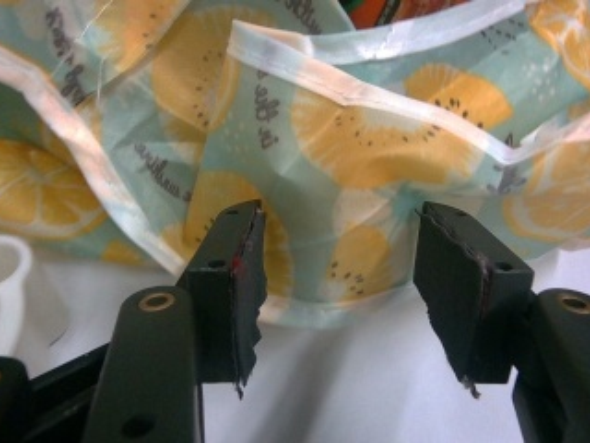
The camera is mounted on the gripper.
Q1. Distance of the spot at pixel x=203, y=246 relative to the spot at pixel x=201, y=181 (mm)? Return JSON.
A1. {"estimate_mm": 30}

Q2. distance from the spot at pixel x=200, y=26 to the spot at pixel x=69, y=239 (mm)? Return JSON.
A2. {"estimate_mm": 78}

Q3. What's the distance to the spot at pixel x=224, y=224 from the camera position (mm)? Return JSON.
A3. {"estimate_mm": 86}

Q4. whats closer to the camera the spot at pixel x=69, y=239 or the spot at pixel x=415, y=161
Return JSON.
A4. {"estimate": "spot at pixel x=415, y=161"}

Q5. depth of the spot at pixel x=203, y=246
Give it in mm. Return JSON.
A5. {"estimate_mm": 78}

